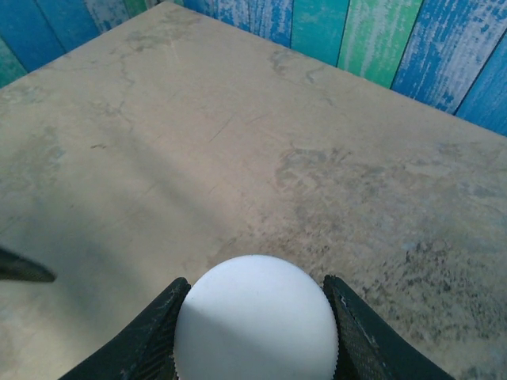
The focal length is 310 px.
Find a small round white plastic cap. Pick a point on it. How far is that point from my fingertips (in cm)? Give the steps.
Where the fingertips would meet: at (258, 293), depth ≈ 9.6 cm
Small round white plastic cap: at (256, 318), depth ≈ 7.6 cm
Ahead = object depth − fingertip depth = 7.6 − 9.6 = -2.0 cm
Right of the fingertips ≈ -0.1 cm
Down from the fingertips ≈ -0.1 cm
Total distance = √(ahead² + right² + down²) = √((-2.0)² + (-0.1)² + (-0.1)²) = 2.0 cm
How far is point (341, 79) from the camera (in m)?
0.469
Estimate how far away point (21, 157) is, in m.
0.423
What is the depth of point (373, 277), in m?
0.297
